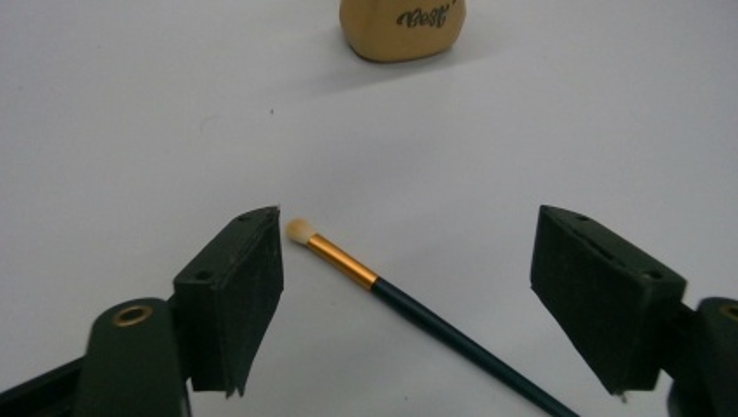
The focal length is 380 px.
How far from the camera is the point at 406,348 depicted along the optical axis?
0.500 ft

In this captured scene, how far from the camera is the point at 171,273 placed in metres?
0.168

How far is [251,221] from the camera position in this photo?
0.091 m

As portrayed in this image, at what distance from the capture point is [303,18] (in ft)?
0.942

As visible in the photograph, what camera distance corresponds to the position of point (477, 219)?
0.188 metres

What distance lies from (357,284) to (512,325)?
6.8 cm

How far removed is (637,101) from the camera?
0.799ft

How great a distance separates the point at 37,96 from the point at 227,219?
6.31 inches

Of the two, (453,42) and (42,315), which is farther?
(453,42)

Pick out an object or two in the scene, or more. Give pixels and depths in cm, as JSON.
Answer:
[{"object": "slim make-up brush", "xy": [418, 308], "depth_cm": 15.7}]

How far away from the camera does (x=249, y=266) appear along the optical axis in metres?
0.079

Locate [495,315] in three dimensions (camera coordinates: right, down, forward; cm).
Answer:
(5.4, 4.6, 16.1)

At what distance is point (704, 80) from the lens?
258 mm

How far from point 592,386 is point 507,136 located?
13.5cm

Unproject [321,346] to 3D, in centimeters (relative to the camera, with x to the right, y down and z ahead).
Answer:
(-1.9, 5.6, 15.2)

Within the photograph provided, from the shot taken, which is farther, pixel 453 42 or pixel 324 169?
pixel 453 42

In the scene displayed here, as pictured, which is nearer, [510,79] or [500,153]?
[500,153]

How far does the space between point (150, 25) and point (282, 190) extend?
0.191 metres
